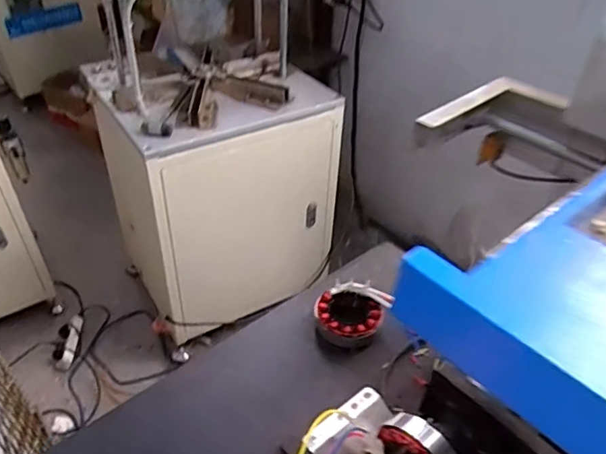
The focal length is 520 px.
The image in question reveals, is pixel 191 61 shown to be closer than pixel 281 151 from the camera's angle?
No

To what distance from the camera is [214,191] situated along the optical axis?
1326mm

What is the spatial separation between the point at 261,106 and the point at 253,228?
13.59 inches

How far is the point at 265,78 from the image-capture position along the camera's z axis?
4.791 feet

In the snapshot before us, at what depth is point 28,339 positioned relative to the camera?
158.1 centimetres

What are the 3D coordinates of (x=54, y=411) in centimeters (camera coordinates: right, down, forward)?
(-71.9, 53.6, 143.9)

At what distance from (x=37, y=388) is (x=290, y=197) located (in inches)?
36.85

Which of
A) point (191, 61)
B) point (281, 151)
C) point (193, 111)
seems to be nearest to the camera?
point (193, 111)

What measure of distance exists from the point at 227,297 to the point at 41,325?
655mm

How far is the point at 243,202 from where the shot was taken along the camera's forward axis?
55.00 inches

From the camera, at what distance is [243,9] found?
1587mm

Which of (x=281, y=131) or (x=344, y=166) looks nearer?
(x=281, y=131)

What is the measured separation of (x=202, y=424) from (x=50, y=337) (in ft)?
4.14

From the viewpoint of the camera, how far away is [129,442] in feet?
1.86

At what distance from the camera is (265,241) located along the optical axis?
1.50 metres

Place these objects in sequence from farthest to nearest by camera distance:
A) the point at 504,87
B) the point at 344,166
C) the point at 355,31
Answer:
the point at 344,166, the point at 355,31, the point at 504,87

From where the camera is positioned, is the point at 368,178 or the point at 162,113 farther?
the point at 368,178

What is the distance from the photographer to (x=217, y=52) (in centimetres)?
155.3

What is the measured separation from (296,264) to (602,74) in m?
1.15

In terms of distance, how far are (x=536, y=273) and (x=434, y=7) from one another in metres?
1.49

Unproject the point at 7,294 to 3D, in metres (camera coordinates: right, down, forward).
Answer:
(-0.930, 0.213, 1.553)

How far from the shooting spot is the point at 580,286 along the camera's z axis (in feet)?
0.99

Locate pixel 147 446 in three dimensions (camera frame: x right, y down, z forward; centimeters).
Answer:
(-17.5, 24.6, 56.8)
